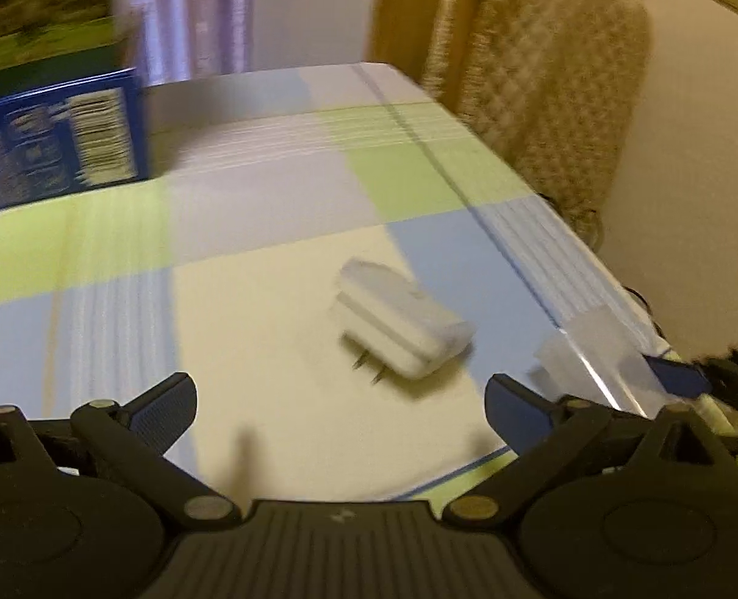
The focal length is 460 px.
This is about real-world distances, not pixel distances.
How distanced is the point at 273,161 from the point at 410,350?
21.9 centimetres

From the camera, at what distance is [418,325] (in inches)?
7.50

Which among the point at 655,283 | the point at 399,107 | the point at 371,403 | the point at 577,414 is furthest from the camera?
the point at 655,283

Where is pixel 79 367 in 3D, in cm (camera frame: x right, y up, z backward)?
(-15.1, -3.8, -20.3)

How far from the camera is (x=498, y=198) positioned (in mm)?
354

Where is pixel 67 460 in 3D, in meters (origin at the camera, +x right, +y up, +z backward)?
(-0.062, -0.035, -0.076)

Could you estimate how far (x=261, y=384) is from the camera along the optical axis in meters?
0.218

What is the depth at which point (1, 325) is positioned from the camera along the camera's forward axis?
205 mm

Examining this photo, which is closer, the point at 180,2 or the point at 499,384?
the point at 499,384

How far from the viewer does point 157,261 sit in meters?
0.259

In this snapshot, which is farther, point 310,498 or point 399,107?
point 399,107

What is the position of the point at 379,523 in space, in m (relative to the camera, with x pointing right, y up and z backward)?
(0.002, -0.032, -0.060)

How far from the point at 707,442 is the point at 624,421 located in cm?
2.1

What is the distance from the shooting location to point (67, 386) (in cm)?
19.4

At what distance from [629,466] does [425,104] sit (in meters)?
0.456

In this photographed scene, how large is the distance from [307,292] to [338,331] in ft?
0.106

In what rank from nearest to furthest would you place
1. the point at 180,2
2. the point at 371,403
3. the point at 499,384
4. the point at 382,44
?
the point at 499,384 → the point at 371,403 → the point at 382,44 → the point at 180,2

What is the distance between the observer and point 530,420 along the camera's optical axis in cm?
10.9

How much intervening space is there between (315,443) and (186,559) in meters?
0.157

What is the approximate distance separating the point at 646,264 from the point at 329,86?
66.9 cm

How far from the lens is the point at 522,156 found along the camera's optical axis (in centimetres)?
64.2

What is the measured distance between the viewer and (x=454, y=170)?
14.67 inches

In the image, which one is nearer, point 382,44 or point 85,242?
point 85,242
